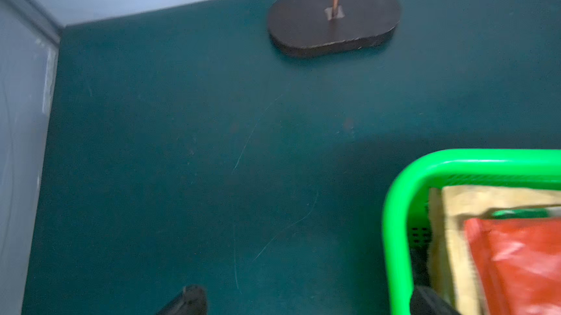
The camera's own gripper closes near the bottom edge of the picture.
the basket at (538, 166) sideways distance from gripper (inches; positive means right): +7.6
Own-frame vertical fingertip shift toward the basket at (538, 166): up
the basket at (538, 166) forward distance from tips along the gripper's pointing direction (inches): 4.1
